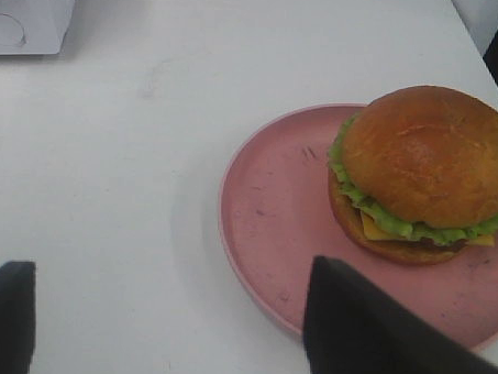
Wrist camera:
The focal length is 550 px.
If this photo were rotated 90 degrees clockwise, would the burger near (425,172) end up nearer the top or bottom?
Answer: bottom
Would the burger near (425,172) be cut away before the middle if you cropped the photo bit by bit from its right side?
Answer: yes
